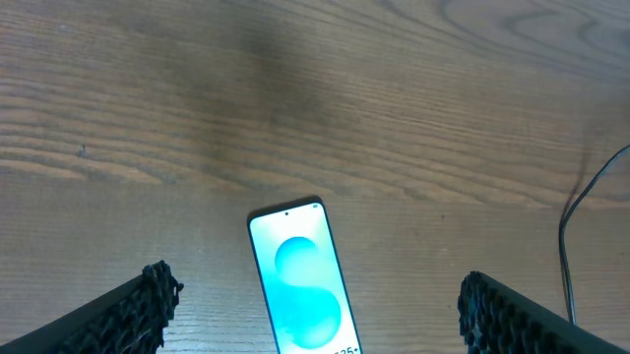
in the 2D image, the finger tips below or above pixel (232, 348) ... above
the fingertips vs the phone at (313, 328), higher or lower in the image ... higher
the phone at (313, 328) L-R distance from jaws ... 0.3 cm left
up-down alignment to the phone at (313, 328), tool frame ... 17.9 cm down
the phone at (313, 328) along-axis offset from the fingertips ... 12.9 cm
